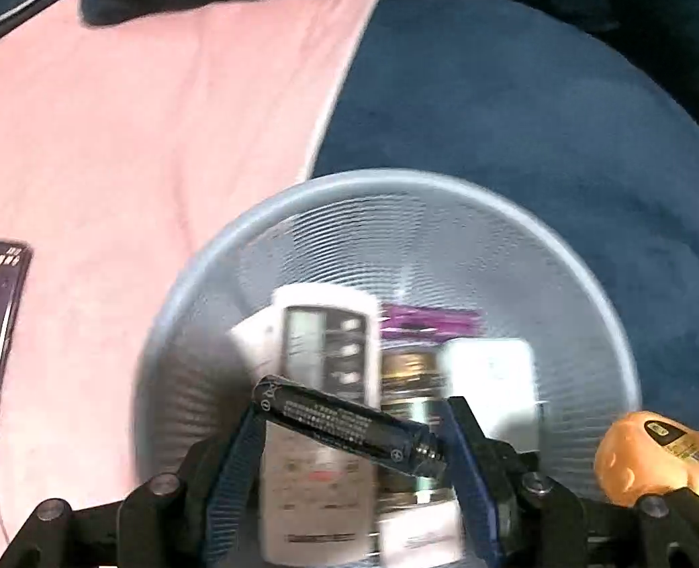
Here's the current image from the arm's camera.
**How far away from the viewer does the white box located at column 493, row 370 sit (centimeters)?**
I'd estimate 22.6 cm.

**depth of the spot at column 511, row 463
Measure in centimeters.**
About 8.2 cm from the camera.

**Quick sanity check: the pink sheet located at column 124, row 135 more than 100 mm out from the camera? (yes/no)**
yes

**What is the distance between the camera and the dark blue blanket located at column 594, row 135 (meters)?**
0.356 m, roughly.

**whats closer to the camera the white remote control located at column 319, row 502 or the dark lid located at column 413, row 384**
The white remote control is in front.

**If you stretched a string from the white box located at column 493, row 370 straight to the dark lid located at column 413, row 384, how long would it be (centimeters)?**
Estimated: 5.3 cm.

